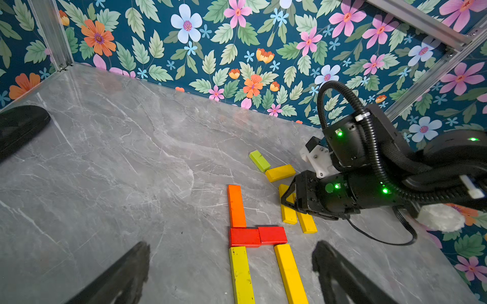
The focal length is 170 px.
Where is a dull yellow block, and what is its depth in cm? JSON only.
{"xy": [281, 172], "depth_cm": 46.4}
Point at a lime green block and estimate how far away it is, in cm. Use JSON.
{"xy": [256, 156], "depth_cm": 47.4}
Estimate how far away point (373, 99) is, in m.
0.688
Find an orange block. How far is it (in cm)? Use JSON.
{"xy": [236, 203], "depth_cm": 36.2}
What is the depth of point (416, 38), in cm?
54.2
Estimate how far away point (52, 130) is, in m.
0.349
